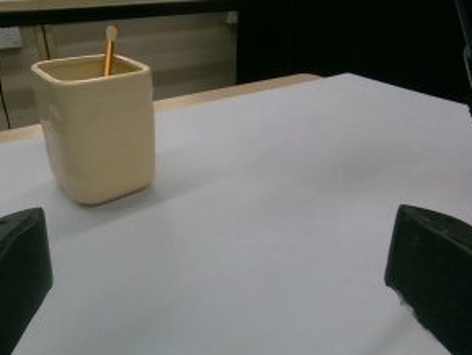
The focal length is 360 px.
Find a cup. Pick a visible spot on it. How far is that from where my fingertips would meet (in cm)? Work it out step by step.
Where the fingertips would meet: pixel (213, 219), depth ≈ 11.4 cm
Cup: pixel (95, 107), depth ≈ 26.5 cm
Ahead = object depth - fingertip depth = 26.5 - 11.4 = 15.1 cm
Right of the fingertips ≈ -7.6 cm
Down from the fingertips ≈ -7.4 cm
Straight-line distance = √(ahead² + right² + down²) = √(15.1² + (-7.6)² + (-7.4)²) = 18.5 cm
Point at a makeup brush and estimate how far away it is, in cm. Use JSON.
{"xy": [111, 31], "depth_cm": 32.2}
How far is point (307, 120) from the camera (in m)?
0.490
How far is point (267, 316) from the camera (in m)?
0.218
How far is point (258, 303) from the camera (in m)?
0.226
